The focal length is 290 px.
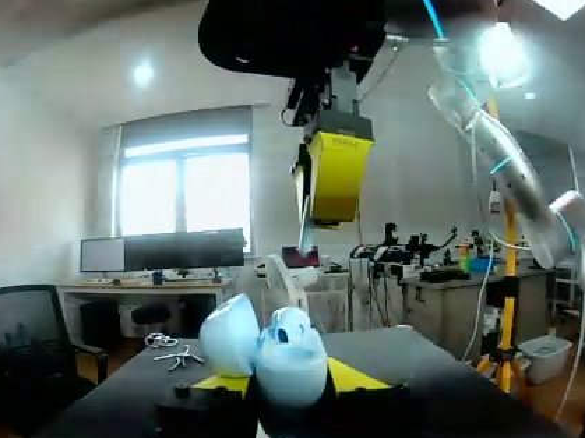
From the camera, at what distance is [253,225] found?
286.1cm

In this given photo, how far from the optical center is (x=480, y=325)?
1.38 metres

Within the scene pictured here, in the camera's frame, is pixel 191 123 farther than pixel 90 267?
Yes

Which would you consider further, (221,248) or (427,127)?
(427,127)

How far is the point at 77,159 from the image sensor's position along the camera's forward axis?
8.202 feet

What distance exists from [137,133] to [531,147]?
4764 mm

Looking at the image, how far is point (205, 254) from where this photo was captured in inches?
96.96

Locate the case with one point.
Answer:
(274,353)

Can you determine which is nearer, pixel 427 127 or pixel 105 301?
pixel 105 301

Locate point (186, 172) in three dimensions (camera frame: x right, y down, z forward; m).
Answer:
(-1.127, -0.518, 2.981)

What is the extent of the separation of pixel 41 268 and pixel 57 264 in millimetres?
241

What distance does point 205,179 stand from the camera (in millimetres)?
2979

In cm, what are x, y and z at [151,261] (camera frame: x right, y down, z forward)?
(-127.5, 36.1, 242.2)

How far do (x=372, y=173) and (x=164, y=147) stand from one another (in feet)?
7.36

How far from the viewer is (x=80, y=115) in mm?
2438

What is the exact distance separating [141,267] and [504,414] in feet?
8.96

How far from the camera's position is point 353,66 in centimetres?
14.5

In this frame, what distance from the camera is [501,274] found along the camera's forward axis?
59.97 inches
